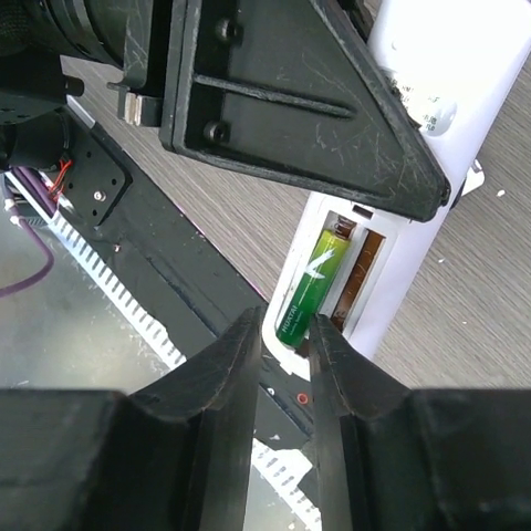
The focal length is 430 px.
Q1. What's the remaining forward stroke to the green battery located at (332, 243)? Report lengths in centimeters.
A1. 1.7 centimeters

Q2. For alignment with the green battery, is a rightward move of the end effector required?
Options: No | Yes
A2. Yes

